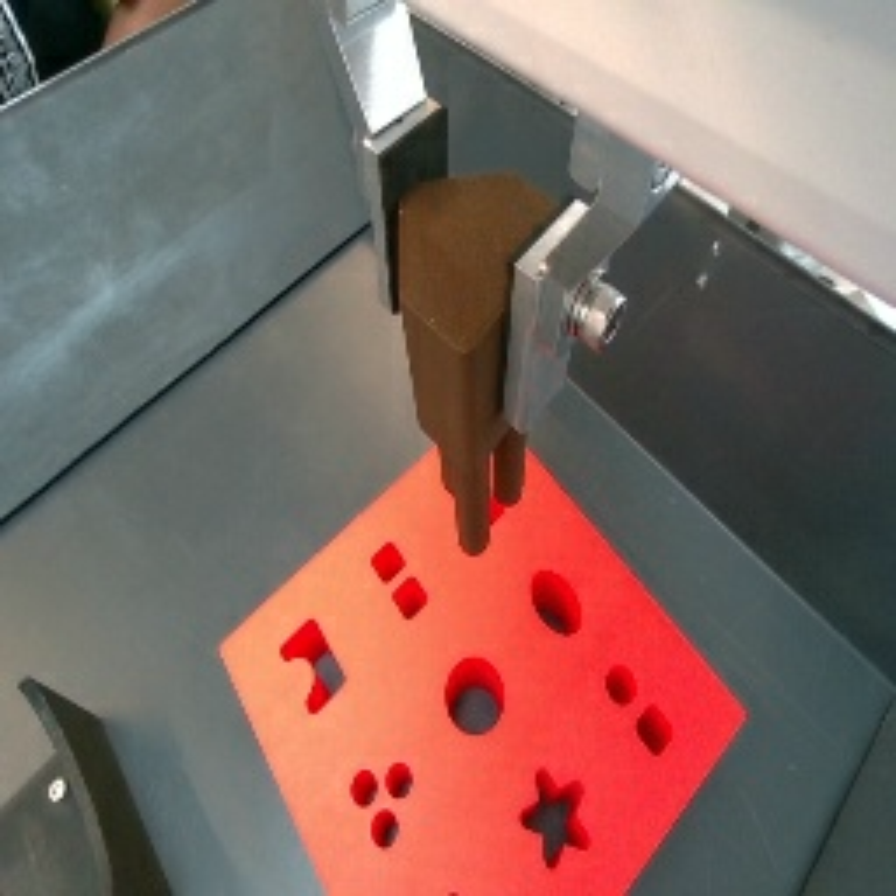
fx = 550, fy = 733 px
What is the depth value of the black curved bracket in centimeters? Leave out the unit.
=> 34.6
